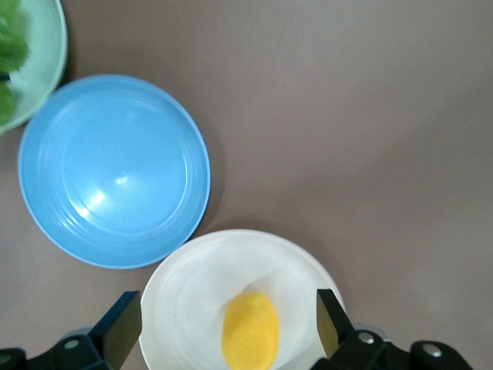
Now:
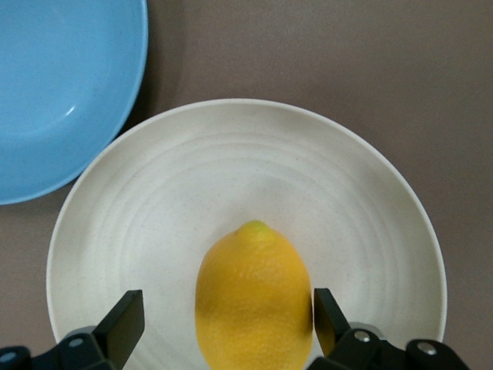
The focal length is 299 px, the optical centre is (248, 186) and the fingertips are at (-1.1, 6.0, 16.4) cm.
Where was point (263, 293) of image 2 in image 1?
[257, 329]
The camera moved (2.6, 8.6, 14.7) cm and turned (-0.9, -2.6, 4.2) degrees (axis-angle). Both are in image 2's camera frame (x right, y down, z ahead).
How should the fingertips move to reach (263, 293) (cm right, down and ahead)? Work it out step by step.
In image 1: (257, 329)
Lens distortion: small, but the parallax is too slight for a reliable depth
Estimated depth ~ 13.4 cm
Right of the camera = (x - centre x) * depth / focal length = (263 - 248) * 13.4 / 299 = 0.7 cm
Down from the camera = (y - centre y) * depth / focal length = (293 - 186) * 13.4 / 299 = 4.8 cm
Offset = (right, down, depth) - fingertips = (0.7, 4.8, 13.4) - (-1.1, 6.0, 16.4) = (1.8, -1.2, -3.0) cm
If I closed now, would that point be between the fingertips? maybe
